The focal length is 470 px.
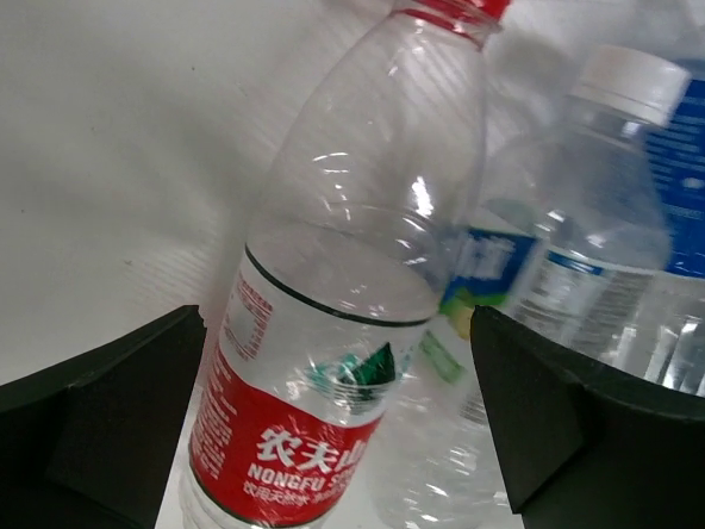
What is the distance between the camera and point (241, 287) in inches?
5.68

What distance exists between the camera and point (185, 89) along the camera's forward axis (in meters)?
0.146

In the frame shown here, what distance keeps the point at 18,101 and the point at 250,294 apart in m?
0.088

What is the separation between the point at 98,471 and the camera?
8.8cm

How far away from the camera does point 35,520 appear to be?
0.073 metres

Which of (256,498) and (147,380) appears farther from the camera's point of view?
(256,498)

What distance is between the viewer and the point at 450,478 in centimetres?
28.8

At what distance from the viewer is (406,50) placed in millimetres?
150

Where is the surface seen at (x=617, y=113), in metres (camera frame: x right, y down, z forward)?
(0.082, -0.046, 0.142)

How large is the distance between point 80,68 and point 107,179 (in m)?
0.034

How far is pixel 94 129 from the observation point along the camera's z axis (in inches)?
5.68

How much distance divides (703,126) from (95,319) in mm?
221

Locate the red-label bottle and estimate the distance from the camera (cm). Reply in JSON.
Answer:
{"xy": [326, 377], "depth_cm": 13.9}

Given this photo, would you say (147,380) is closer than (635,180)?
Yes

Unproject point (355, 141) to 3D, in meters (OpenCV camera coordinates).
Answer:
(0.001, -0.043, 0.162)

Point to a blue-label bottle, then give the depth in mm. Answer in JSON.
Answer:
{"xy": [698, 174], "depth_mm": 151}

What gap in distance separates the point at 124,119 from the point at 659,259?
0.590ft

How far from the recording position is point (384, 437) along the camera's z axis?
9.94 inches

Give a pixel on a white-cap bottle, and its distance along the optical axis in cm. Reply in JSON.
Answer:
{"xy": [600, 246], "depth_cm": 14.3}

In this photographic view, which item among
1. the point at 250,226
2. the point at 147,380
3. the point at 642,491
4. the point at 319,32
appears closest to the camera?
the point at 642,491

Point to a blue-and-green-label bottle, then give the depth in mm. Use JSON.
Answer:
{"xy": [484, 269], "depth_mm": 149}
